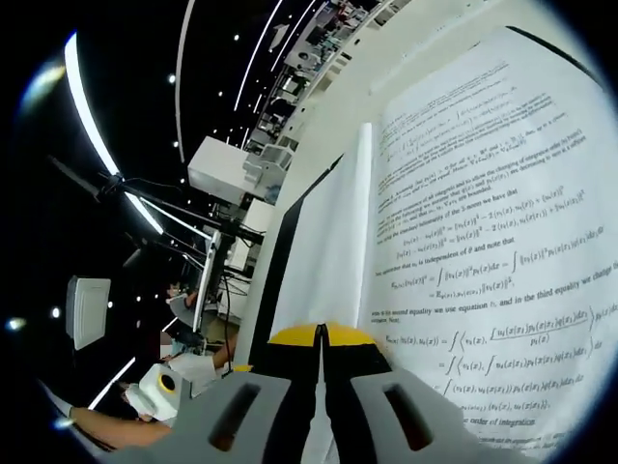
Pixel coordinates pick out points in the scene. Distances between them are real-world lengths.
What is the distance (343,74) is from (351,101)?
386mm

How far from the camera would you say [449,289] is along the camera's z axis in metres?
0.066

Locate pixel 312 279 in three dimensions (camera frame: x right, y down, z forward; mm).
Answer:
(-5, 41, 190)

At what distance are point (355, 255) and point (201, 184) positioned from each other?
5216 mm

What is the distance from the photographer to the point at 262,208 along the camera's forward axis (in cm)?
197.4

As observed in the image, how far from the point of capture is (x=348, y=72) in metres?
0.505

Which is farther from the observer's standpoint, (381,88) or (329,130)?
(329,130)

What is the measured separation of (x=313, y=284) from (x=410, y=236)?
11.2cm

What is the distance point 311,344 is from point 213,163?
4823mm

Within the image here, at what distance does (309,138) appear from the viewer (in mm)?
553

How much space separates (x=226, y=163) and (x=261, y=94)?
2.364 meters

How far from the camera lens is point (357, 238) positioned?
138mm

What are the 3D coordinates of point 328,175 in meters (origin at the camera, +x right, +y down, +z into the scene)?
(0.016, -0.082, 0.269)

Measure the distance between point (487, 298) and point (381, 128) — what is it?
0.161 metres

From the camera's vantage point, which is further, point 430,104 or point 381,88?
point 381,88

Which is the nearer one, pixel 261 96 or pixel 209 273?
pixel 209 273

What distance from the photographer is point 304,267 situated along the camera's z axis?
0.222 meters

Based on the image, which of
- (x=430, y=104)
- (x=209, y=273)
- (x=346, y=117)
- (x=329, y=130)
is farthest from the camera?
(x=209, y=273)

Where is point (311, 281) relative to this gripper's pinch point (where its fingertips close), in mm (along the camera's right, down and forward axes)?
(-10, -18, 65)

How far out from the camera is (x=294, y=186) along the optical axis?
0.461 metres

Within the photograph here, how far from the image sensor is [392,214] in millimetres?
112

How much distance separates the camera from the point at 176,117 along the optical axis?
2435 millimetres

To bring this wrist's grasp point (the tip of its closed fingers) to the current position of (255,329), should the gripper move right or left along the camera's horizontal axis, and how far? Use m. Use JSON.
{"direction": "left", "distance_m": 0.117}

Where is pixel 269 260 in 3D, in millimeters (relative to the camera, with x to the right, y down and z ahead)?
(-98, 51, 413)

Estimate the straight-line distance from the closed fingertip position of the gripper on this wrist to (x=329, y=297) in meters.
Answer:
0.027

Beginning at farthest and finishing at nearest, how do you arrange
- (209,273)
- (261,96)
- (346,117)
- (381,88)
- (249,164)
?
(261,96), (249,164), (209,273), (346,117), (381,88)

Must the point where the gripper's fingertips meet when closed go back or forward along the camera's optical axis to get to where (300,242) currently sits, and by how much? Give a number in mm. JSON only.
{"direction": "forward", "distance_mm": 145}
